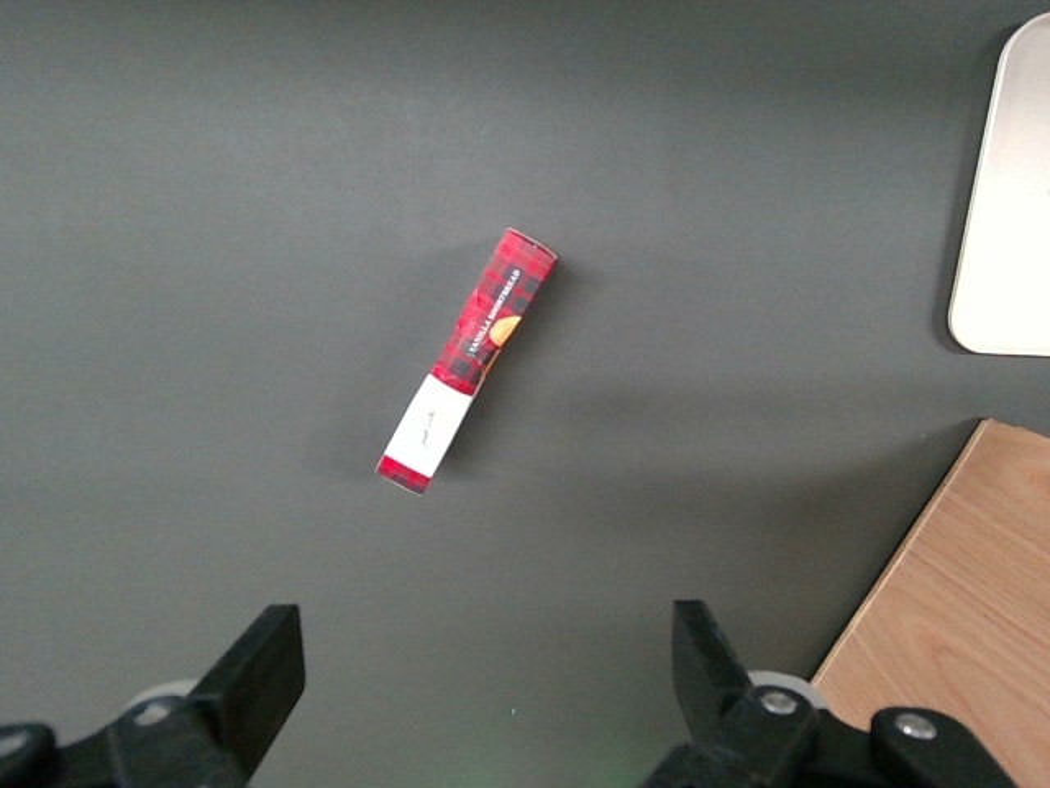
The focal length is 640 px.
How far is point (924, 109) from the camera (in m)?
0.504
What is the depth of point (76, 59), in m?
0.490
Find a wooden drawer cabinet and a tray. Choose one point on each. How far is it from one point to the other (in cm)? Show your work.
Wooden drawer cabinet: at (952, 609), depth ~ 51.8 cm
Tray: at (1004, 214), depth ~ 52.4 cm
Gap across the image ~ 32.9 cm
Depth gap = 52.4 - 51.8 = 0.6 cm
Distance = sqrt(gap across the image**2 + depth gap**2) = sqrt(32.9**2 + 0.6**2) = 32.9 cm
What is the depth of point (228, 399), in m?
0.561
